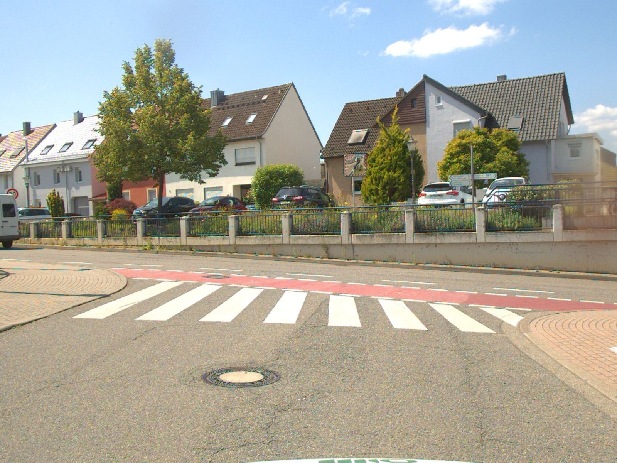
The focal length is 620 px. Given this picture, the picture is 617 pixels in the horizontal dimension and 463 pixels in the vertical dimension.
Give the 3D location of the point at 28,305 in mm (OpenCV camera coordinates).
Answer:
(-4736, 1193, 10757)

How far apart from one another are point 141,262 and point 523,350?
674 inches

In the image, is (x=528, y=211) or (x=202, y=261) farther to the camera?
(x=202, y=261)

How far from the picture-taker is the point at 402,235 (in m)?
22.8

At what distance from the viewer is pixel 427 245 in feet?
73.9

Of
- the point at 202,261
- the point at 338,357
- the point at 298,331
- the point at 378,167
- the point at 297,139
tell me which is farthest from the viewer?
the point at 297,139

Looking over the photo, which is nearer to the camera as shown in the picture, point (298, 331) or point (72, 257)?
point (298, 331)

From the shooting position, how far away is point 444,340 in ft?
27.0

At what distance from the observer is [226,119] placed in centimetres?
5647

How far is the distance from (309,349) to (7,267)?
51.4 ft

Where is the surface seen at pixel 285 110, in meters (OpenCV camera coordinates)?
(-2.02, -9.99, 54.24)

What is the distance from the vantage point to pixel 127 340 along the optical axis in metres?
8.13

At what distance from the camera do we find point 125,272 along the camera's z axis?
17951 mm

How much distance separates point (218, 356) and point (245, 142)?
46.5 m

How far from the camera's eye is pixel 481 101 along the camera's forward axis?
44.1 m

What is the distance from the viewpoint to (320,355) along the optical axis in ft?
23.5

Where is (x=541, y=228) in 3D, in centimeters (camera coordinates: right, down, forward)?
(806, -8, 2126)

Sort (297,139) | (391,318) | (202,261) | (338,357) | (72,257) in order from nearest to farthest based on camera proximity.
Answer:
(338,357)
(391,318)
(202,261)
(72,257)
(297,139)

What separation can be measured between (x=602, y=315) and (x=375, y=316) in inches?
161

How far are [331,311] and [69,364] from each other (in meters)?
5.00

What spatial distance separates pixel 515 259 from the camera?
21307mm

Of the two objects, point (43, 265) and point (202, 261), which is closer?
point (43, 265)

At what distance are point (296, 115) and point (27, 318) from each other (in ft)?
156
